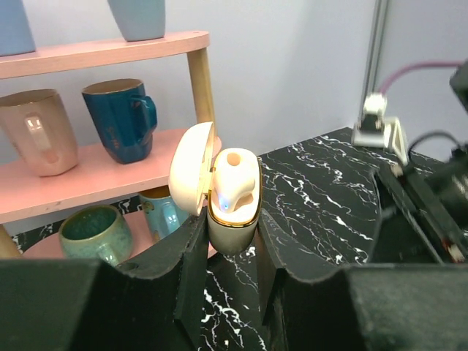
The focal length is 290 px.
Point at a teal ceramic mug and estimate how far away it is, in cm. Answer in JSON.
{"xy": [96, 221], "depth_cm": 50.4}
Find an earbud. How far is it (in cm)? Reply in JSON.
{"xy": [235, 180], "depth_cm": 11.7}
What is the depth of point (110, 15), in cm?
52.9
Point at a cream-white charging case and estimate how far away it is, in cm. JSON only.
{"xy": [231, 230], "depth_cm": 11.5}
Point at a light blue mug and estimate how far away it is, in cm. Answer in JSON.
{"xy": [140, 18], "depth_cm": 34.7}
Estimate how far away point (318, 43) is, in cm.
77.7
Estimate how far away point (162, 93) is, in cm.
64.1
